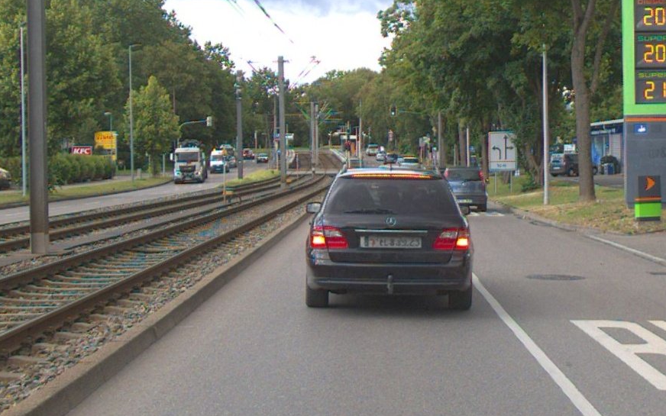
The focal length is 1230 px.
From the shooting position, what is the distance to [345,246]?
12167mm

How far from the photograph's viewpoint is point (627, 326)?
38.7ft

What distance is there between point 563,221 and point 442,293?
19.3 metres

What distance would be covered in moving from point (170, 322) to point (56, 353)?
1.86 metres

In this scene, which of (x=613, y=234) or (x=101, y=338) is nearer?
(x=101, y=338)

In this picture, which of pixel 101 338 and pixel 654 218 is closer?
pixel 101 338

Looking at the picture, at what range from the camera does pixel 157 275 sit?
627 inches

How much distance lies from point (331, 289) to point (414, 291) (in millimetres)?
831

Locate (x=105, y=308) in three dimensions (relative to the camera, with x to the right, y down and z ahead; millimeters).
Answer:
(-2269, 952, 12477)

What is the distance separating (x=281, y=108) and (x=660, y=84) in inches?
1712

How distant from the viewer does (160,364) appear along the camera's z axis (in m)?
9.32

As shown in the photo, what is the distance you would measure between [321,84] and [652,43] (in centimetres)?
4258

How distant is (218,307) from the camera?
13015mm

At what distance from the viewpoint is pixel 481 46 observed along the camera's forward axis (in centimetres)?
4978

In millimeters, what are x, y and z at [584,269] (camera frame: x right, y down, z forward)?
(3831, 882, 18625)

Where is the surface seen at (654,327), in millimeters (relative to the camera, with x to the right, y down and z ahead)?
(3061, 1087, 11661)

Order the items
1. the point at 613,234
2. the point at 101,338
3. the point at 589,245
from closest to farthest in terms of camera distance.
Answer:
1. the point at 101,338
2. the point at 589,245
3. the point at 613,234

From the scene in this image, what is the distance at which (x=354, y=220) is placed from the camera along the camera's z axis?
1209cm

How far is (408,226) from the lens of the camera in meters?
12.1

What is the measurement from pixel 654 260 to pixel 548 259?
172cm

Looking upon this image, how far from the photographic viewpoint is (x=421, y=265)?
39.6 feet

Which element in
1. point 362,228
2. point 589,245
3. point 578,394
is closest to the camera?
point 578,394
